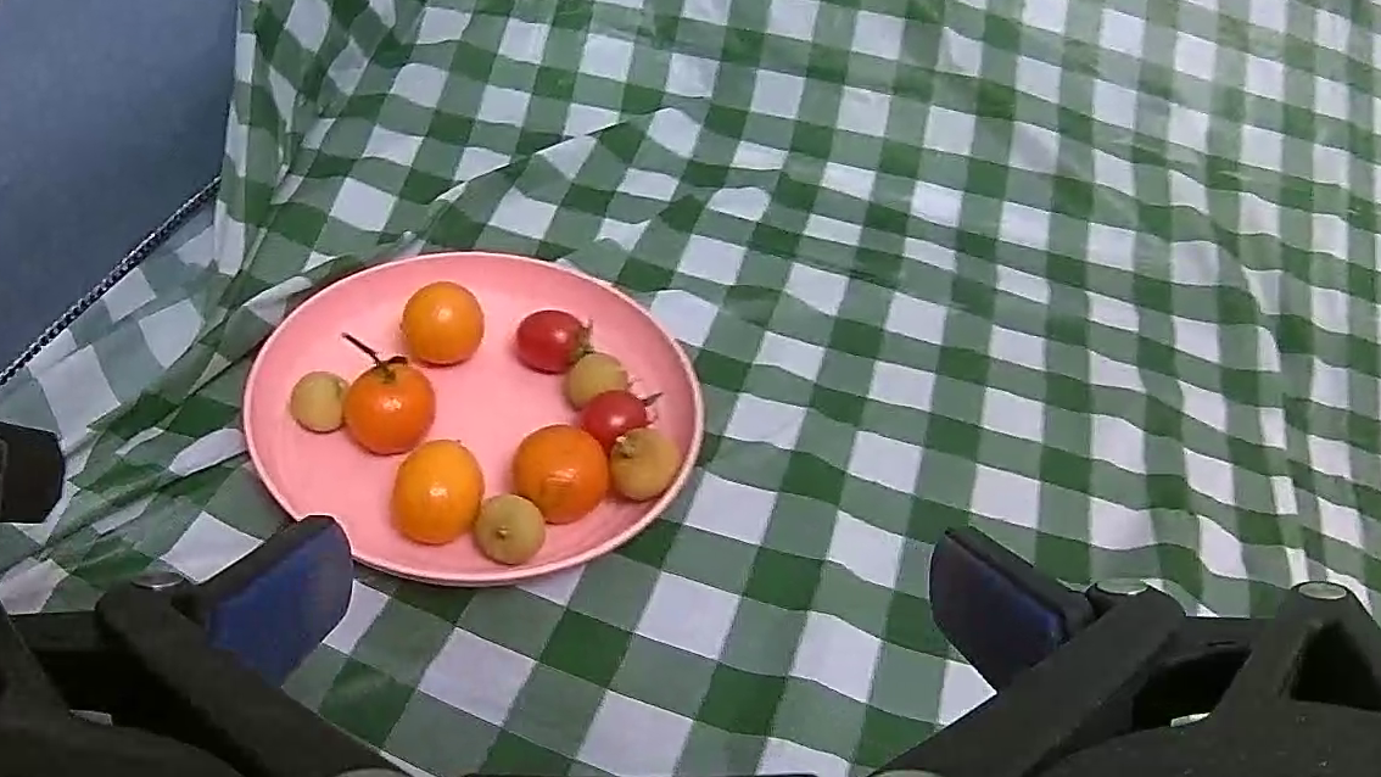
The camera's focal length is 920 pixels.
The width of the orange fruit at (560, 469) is 1.5 inches.
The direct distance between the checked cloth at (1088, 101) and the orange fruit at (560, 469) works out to 18.3 inches.
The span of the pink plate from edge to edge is 7.7 inches.
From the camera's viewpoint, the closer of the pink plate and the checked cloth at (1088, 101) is the pink plate.
